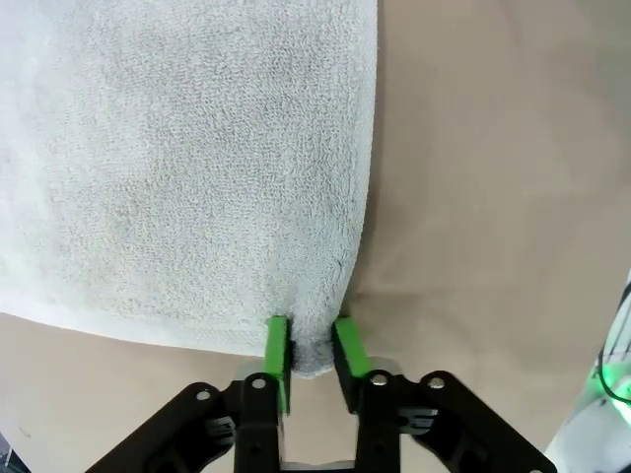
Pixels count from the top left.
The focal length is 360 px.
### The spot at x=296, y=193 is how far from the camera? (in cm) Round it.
13 cm

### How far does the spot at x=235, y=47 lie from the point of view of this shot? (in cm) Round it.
12 cm

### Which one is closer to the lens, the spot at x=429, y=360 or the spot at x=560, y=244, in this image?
The spot at x=560, y=244

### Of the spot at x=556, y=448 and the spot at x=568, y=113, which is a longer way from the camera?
The spot at x=556, y=448

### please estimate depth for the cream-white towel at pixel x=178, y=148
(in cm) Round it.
13 cm

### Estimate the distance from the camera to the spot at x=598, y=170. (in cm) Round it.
11 cm

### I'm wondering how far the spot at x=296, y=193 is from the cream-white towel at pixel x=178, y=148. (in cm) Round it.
5 cm

